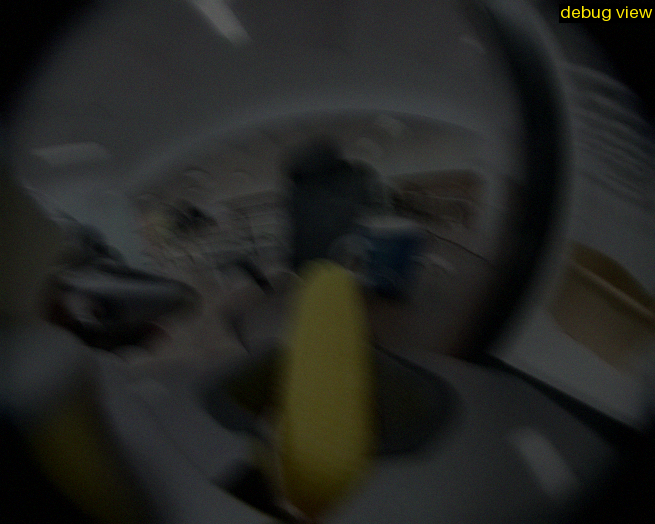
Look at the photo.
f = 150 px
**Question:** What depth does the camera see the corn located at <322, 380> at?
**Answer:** 2.8 in

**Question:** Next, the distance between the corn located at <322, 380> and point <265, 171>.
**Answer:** 197.1 in

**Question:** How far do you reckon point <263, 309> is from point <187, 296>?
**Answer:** 4.6 in

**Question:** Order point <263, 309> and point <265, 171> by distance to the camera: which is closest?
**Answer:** point <263, 309>

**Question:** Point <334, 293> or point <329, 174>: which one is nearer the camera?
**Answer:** point <334, 293>

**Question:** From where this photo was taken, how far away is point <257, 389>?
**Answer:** 2.5 in

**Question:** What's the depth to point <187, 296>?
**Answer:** 4.0 in

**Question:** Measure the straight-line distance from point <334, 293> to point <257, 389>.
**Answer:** 3.1 in

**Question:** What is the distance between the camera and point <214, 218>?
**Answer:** 73.5 in

